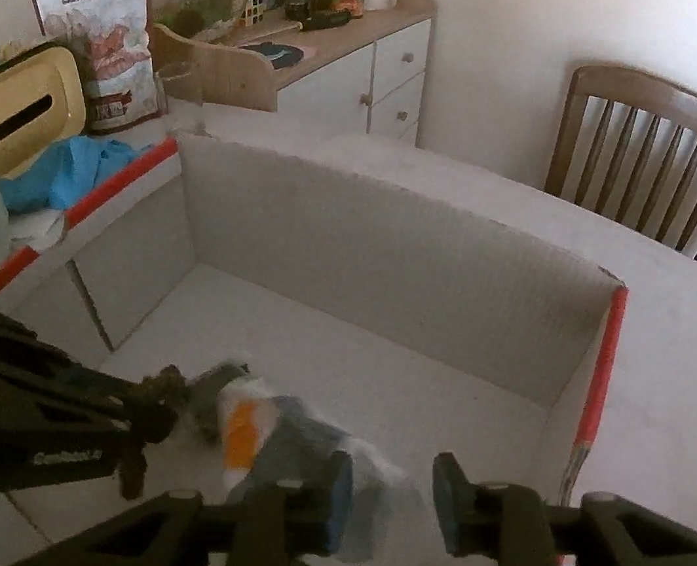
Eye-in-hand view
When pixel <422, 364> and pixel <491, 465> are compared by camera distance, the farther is pixel <422, 364>.
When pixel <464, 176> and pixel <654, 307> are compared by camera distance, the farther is pixel <464, 176>.
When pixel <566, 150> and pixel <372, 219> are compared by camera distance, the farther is pixel <566, 150>.
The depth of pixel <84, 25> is 17.5 inches.
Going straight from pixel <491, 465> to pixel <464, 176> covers 11.7 inches.
